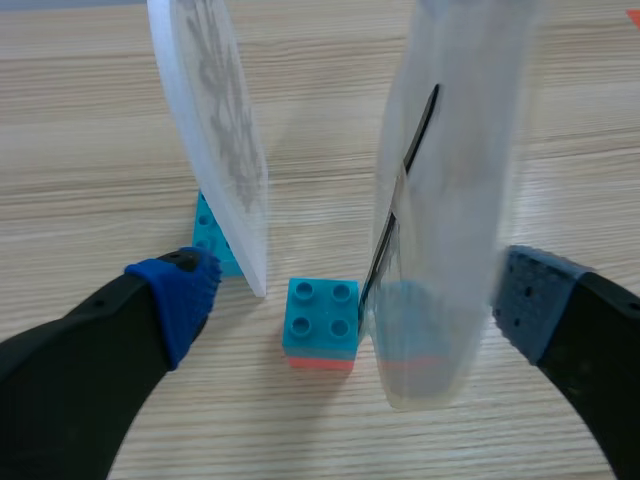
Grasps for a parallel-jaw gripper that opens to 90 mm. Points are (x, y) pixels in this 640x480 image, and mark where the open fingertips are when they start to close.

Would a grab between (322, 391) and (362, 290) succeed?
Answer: Yes

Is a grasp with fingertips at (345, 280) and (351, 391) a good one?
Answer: Yes

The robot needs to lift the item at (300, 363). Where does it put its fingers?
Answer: [[293, 393], [374, 299]]

